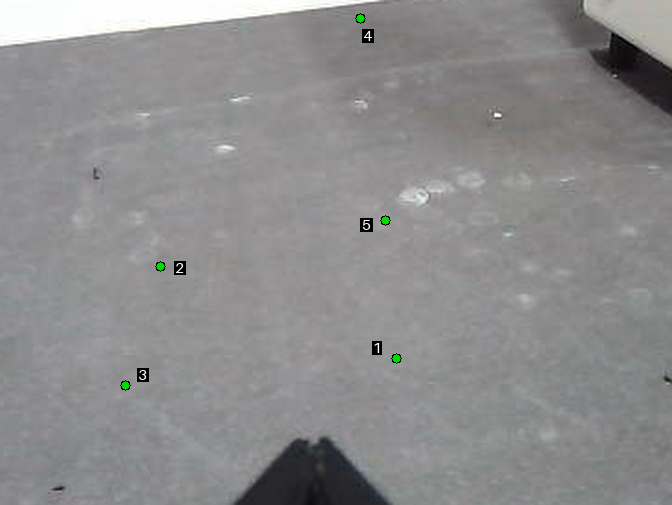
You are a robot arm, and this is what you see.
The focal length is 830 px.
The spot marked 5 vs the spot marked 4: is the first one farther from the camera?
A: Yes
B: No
B
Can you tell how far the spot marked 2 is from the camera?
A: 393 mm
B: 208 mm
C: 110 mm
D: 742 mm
A
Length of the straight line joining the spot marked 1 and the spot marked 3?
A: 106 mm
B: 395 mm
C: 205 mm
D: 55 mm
A
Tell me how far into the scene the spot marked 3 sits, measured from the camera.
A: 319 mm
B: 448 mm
A
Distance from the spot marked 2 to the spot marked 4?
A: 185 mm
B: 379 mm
B
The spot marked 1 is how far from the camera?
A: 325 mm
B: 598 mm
A
